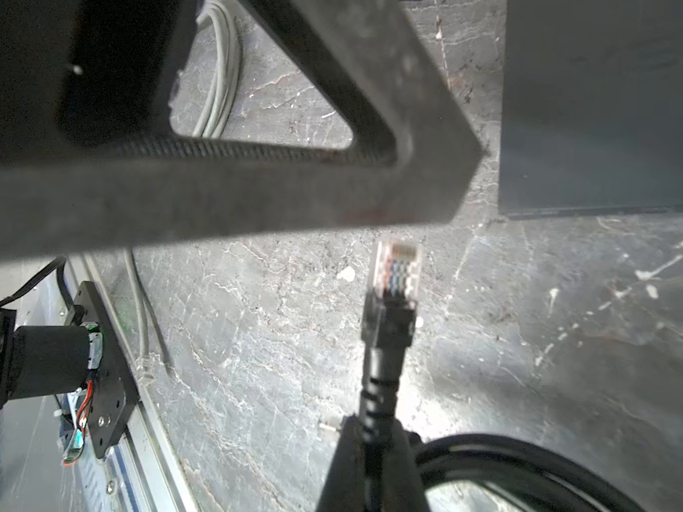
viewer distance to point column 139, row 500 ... 30.6 cm
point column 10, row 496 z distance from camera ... 49.9 cm
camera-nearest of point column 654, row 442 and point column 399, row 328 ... point column 399, row 328
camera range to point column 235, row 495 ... 23.4 cm
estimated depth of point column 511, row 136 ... 12.8 cm
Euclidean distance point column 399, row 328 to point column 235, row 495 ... 21.7 cm
